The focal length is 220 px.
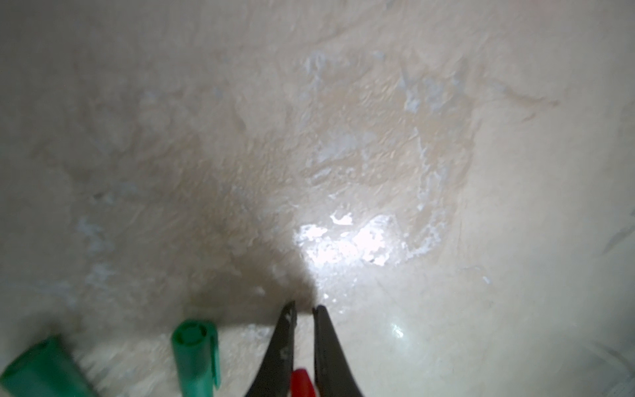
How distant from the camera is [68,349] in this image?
0.248ft

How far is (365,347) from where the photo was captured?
0.118m

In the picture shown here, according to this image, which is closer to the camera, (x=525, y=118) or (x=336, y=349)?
(x=336, y=349)

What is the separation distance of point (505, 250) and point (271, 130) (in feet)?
0.465

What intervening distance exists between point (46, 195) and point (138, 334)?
2.07 inches

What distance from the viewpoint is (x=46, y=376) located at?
68 mm

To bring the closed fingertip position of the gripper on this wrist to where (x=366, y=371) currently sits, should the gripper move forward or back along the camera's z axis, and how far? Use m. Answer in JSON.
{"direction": "forward", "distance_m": 0.031}

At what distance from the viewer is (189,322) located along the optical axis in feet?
0.269

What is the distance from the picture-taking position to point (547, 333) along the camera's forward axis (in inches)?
6.80

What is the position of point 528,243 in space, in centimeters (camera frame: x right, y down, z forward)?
(12.8, 2.8, 12.7)

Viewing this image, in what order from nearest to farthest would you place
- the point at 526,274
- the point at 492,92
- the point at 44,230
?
the point at 44,230 → the point at 492,92 → the point at 526,274

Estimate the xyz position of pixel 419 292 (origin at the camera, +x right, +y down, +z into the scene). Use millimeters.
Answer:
(59, 49, 115)

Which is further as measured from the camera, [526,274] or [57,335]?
[526,274]

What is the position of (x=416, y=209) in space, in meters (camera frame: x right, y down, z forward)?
(0.049, 0.007, 0.096)

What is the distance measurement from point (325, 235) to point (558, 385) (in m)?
0.316

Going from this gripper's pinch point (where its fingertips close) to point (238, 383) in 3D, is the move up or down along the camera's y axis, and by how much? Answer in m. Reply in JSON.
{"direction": "down", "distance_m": 0.031}

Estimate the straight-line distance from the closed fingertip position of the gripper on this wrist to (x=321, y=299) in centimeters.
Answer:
1.1

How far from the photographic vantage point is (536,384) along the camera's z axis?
0.201m

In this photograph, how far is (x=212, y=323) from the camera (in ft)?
0.280

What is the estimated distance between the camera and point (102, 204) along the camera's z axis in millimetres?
64

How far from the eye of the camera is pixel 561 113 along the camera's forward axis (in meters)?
0.101

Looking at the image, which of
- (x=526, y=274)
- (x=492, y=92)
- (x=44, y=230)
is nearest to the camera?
(x=44, y=230)

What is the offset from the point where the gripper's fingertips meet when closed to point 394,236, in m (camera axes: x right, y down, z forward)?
(0.040, -0.033, 0.004)

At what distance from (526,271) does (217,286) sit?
17.6cm

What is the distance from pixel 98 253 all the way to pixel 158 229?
18mm

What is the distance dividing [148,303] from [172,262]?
18 millimetres

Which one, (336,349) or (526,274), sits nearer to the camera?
(336,349)
